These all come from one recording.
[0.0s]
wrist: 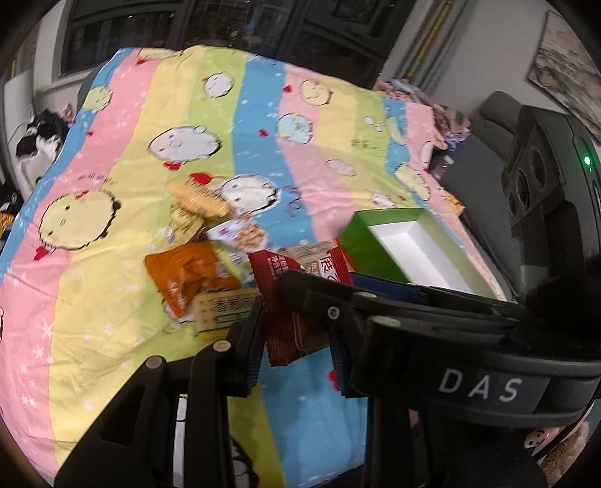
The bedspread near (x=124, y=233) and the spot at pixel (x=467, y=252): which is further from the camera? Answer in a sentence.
The spot at pixel (x=467, y=252), it's more distant.
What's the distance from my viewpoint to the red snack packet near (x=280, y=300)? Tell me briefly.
Somewhere near 4.2 inches.
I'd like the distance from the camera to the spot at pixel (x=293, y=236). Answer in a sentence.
The spot at pixel (x=293, y=236) sits about 13.1 inches away.
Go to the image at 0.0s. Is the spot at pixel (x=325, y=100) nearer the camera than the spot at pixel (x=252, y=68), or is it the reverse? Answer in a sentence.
The closer one is the spot at pixel (x=252, y=68).
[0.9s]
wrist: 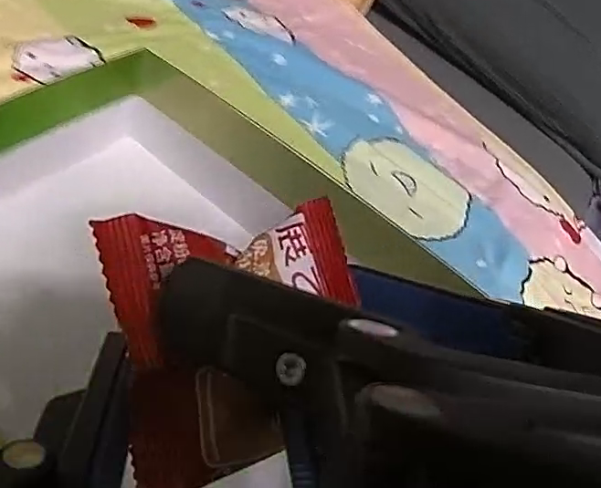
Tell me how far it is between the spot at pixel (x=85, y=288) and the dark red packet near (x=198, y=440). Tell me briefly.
Best guess: 6.9 inches.
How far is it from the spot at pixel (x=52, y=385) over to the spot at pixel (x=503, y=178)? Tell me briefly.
Best guess: 17.6 inches.
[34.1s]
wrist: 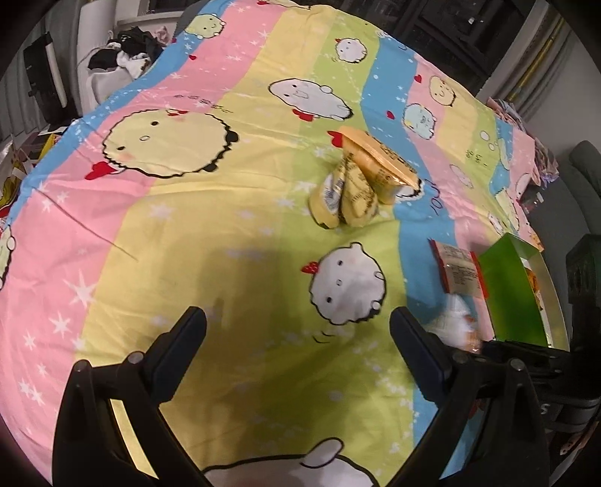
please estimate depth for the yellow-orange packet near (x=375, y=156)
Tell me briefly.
6.8 inches or so.
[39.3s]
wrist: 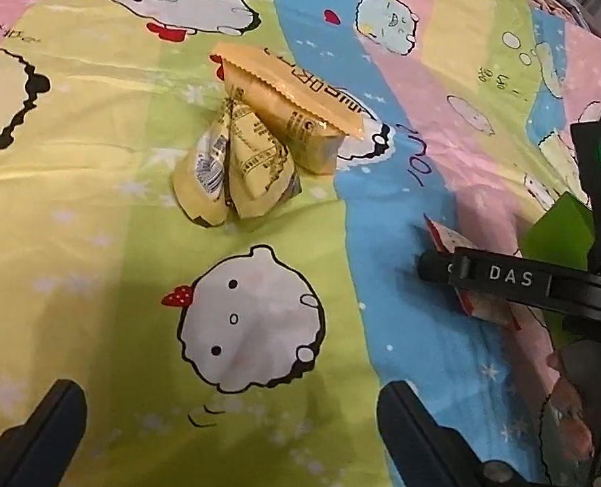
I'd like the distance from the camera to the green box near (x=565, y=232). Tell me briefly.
Roughly 11.4 inches.
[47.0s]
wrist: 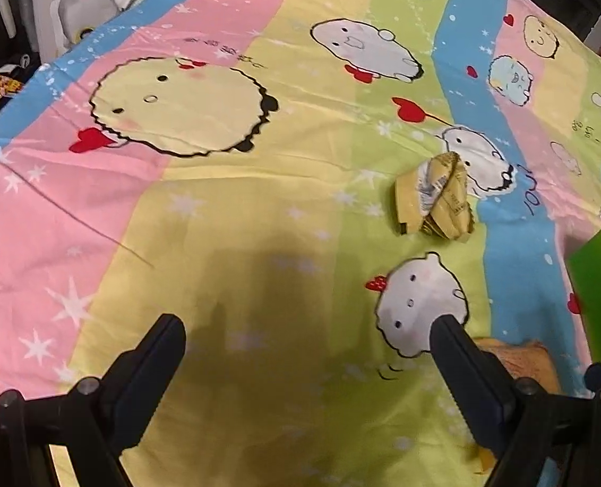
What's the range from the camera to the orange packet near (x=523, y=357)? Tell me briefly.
About 6.0 inches.
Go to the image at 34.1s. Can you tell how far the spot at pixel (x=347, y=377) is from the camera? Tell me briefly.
Around 5.1 inches.
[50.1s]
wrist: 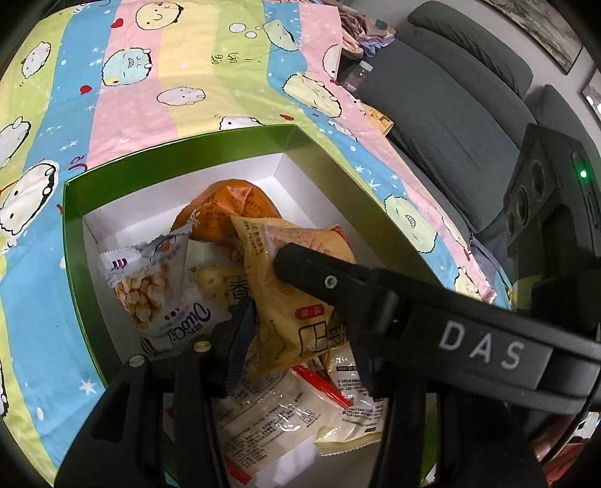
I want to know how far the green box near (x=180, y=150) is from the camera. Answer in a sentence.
That's 5.4 inches.
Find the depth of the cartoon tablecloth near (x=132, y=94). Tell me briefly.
Depth: 9.1 inches.
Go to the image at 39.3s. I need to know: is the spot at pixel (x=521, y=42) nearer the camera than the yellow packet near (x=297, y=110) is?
no
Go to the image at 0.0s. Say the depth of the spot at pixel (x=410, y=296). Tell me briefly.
Roughly 4.9 inches.
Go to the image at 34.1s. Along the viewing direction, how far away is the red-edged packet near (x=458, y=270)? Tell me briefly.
8.4 inches, roughly.
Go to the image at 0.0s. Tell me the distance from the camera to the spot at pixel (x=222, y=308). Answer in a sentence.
The depth is 8.3 inches.
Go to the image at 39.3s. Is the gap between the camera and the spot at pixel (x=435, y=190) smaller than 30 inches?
yes
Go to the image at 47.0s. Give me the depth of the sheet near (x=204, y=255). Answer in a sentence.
The depth is 6.6 inches.
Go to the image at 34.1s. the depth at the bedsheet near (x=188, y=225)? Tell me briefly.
6.0 inches or so.
